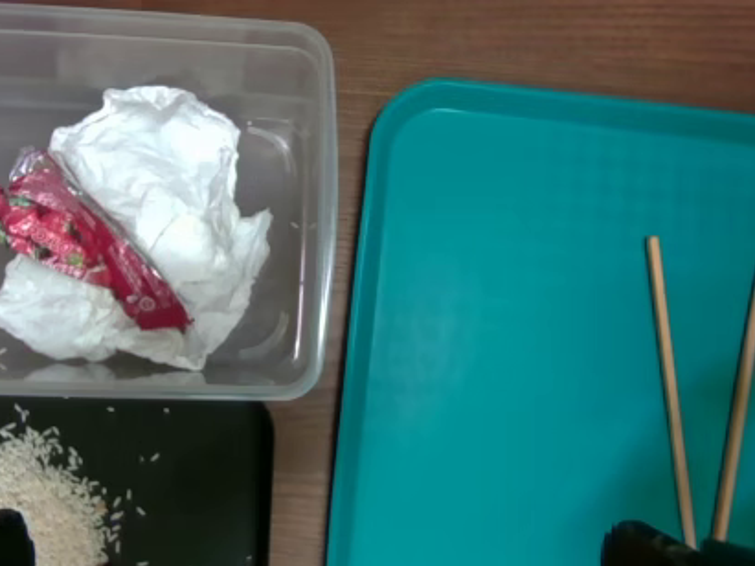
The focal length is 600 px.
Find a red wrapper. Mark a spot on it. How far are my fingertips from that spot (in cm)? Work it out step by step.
Where the fingertips would meet: at (314, 544), depth ≈ 9.5 cm
Red wrapper: at (37, 217), depth ≈ 34.6 cm
Ahead = object depth − fingertip depth = 34.6 − 9.5 = 25.1 cm
Right of the fingertips ≈ -16.3 cm
Down from the fingertips ≈ -10.0 cm
Total distance = √(ahead² + right² + down²) = √(25.1² + (-16.3)² + (-10.0)²) = 31.6 cm
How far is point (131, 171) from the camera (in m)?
0.36
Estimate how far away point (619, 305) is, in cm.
39.8
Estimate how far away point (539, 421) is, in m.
0.39
